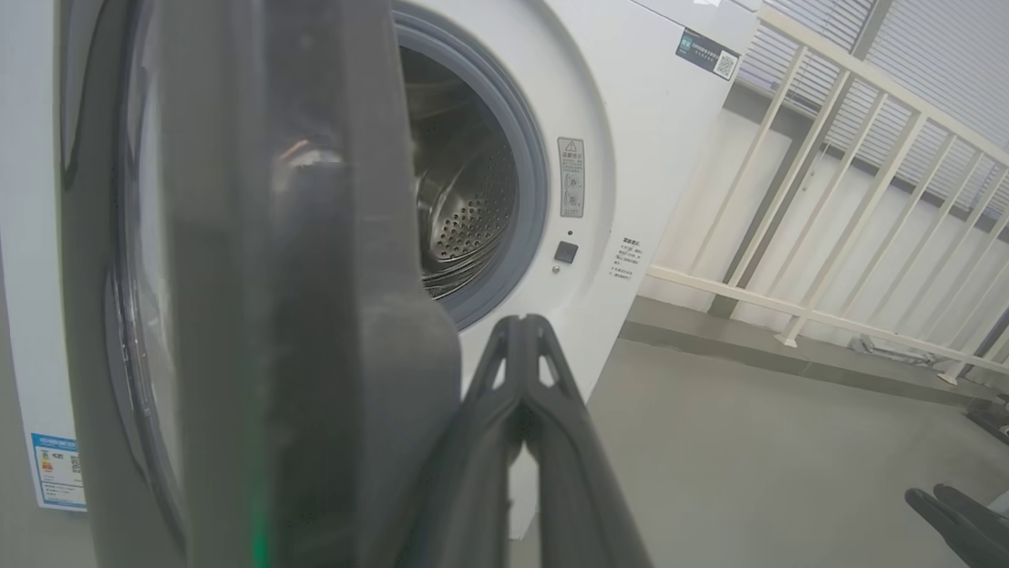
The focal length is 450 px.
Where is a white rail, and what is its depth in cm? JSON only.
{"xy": [974, 301], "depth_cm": 193.7}
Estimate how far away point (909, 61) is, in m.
1.53
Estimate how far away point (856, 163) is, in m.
1.57
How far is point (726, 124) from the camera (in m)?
1.48
